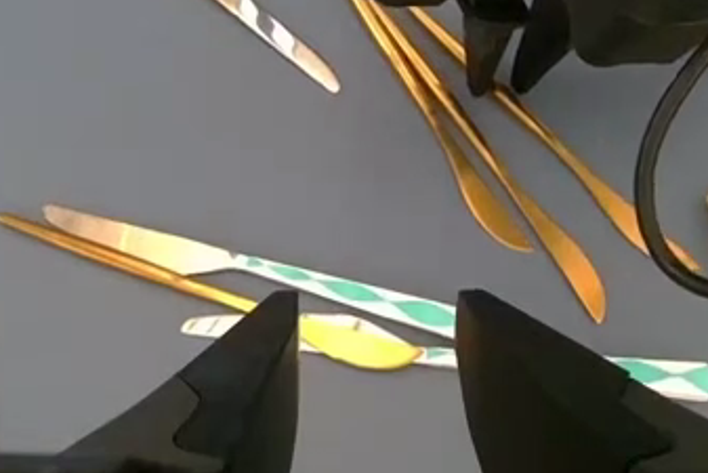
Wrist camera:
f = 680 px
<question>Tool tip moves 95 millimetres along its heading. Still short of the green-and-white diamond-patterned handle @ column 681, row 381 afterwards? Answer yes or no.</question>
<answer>yes</answer>
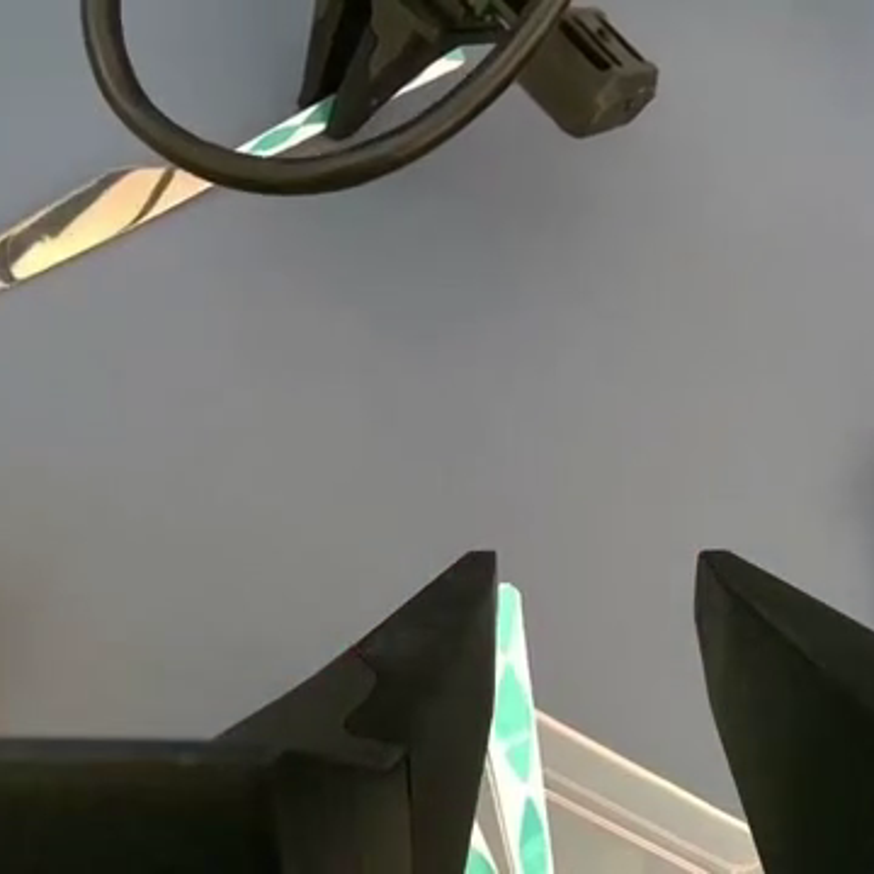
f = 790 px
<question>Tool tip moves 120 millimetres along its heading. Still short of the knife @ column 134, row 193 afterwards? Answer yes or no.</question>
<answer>yes</answer>
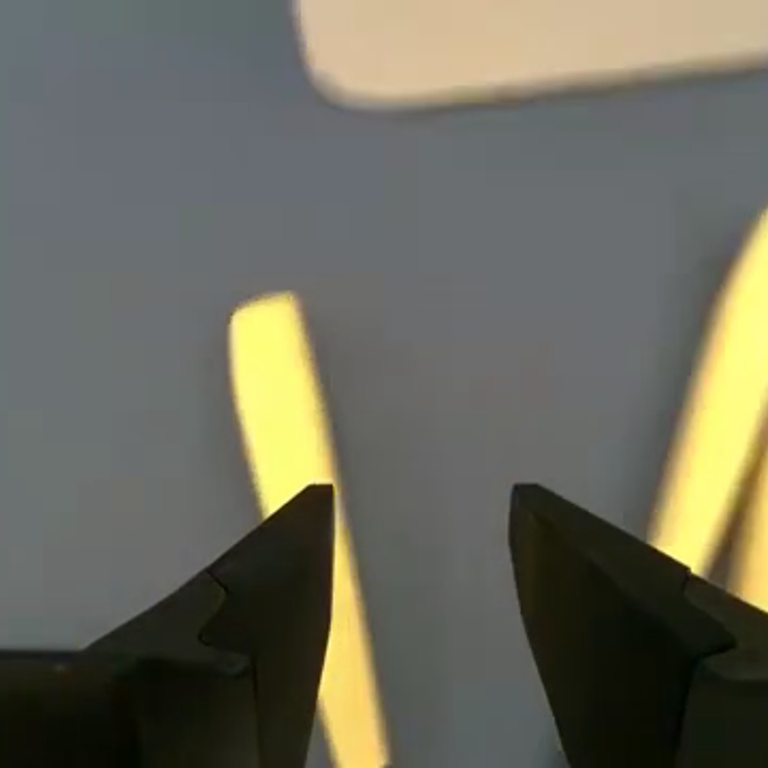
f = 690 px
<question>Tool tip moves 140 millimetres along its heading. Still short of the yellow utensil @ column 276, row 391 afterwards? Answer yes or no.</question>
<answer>no</answer>
